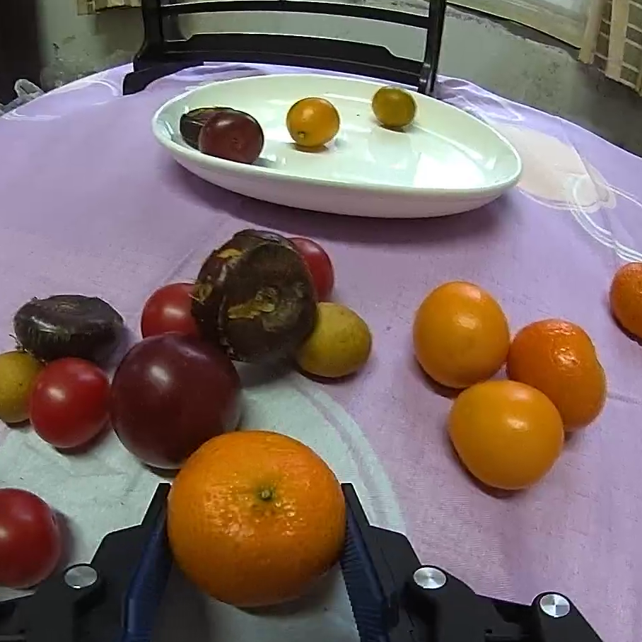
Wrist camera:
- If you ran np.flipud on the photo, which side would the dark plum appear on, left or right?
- left
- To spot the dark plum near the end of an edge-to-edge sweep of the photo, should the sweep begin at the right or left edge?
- right
